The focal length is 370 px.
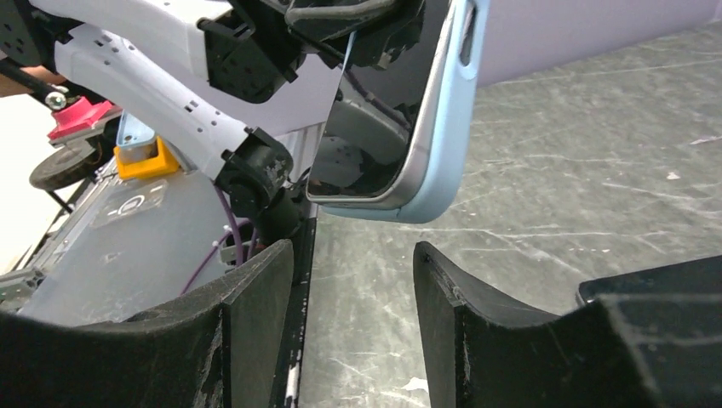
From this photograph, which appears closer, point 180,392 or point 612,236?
point 180,392

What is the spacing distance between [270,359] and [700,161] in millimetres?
515

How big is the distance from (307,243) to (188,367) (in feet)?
1.450

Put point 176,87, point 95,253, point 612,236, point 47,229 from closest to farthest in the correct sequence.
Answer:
1. point 612,236
2. point 176,87
3. point 95,253
4. point 47,229

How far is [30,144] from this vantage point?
217.0 centimetres

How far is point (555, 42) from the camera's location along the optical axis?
65.0 cm

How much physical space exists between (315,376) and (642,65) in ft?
2.169

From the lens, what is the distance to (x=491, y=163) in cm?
51.6

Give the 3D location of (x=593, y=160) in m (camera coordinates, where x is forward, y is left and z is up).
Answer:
(0.464, -0.285, 0.053)

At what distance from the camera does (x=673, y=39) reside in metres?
0.609

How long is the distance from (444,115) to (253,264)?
0.234 feet

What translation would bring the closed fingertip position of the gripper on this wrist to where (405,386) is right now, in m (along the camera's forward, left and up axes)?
(0.181, -0.040, -0.147)

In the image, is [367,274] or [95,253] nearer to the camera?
[367,274]

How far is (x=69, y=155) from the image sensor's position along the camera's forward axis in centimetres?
151.8

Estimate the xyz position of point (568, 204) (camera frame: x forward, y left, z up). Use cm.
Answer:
(42.5, -23.2, -0.2)

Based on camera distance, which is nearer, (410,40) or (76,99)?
(410,40)

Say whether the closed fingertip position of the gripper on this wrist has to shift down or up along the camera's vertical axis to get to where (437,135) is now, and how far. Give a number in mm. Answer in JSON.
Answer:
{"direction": "up", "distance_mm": 36}

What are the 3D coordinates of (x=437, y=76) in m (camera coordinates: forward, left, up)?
(0.098, -0.019, 0.034)

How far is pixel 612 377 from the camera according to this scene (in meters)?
0.035

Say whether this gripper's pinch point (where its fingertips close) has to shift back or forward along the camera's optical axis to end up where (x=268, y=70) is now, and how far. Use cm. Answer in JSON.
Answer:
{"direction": "forward", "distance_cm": 15.5}

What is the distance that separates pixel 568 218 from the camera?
1.350 ft

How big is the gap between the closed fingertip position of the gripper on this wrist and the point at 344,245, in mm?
336

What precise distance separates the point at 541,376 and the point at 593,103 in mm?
614

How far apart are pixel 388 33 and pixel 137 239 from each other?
660 millimetres

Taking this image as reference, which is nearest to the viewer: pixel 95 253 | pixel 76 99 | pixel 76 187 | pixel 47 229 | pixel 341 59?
pixel 341 59

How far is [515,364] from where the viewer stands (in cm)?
5.1

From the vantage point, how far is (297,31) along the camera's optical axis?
187mm
